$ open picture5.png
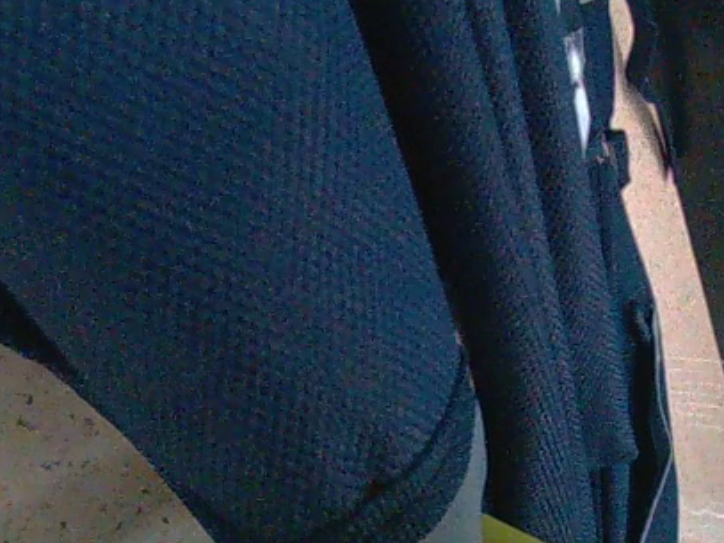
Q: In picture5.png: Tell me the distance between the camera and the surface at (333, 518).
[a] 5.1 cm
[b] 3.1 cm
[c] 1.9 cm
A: [a] 5.1 cm
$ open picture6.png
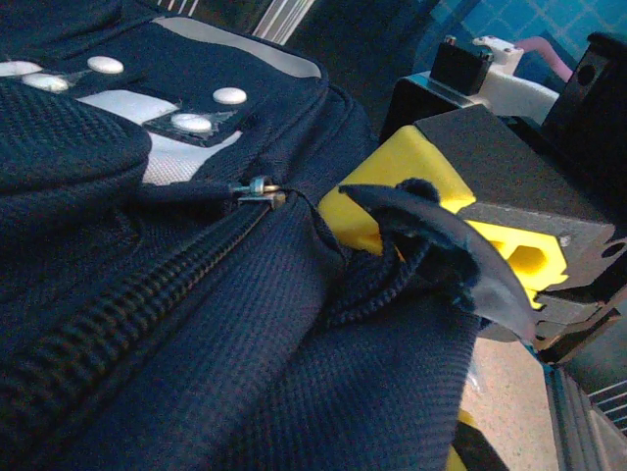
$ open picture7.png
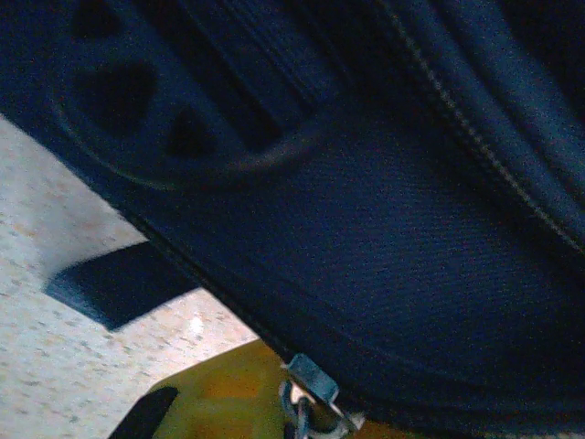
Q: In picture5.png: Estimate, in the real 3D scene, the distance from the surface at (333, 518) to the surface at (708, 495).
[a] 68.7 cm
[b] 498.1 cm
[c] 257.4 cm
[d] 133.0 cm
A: [a] 68.7 cm
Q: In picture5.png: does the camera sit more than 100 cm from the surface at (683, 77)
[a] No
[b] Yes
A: [a] No
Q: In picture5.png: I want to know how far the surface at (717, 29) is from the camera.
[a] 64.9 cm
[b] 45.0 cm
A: [b] 45.0 cm
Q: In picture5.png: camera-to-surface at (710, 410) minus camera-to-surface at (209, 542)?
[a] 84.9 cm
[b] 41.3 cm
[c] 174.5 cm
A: [b] 41.3 cm
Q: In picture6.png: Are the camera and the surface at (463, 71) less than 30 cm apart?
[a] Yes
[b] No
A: [a] Yes
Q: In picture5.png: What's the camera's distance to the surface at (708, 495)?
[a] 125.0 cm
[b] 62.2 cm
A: [b] 62.2 cm
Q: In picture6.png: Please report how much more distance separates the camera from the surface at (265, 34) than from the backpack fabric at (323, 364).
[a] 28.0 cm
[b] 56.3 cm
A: [b] 56.3 cm
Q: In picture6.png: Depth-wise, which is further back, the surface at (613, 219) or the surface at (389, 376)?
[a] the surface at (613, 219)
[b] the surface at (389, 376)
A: [a] the surface at (613, 219)
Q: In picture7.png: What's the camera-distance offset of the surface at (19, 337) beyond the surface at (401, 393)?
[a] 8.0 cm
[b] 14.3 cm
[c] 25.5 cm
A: [a] 8.0 cm
